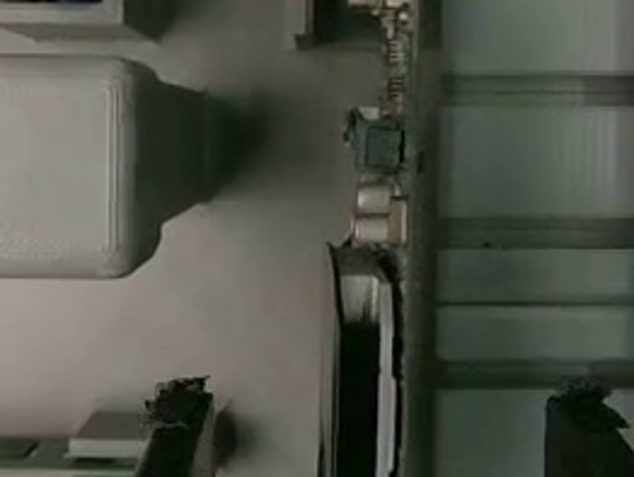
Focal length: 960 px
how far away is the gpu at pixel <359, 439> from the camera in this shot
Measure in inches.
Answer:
7.5 inches.
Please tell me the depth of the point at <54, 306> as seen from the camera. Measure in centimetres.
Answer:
26.7 centimetres.
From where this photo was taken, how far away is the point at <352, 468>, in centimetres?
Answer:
19.2 centimetres.
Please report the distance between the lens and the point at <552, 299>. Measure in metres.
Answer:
0.269 metres.
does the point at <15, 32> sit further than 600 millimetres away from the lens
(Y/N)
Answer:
N.
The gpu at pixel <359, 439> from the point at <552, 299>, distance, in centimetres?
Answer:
9.9 centimetres.
